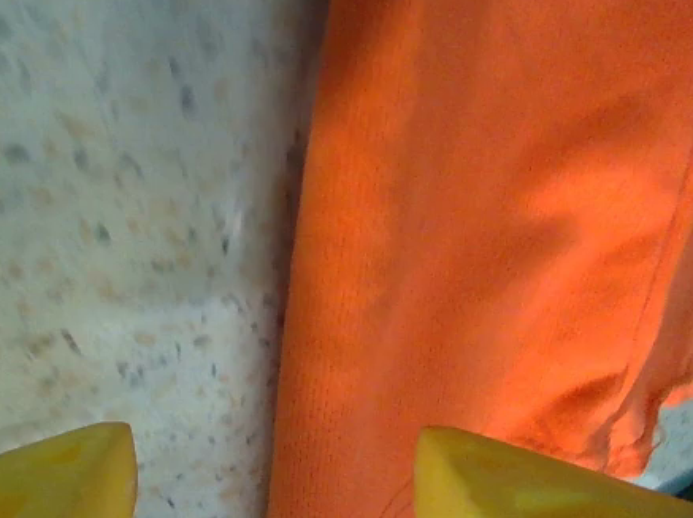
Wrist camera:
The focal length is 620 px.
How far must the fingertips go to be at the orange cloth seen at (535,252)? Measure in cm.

The Euclidean distance from the gripper fingertips to the orange cloth seen at (535,252) is 7.3cm.

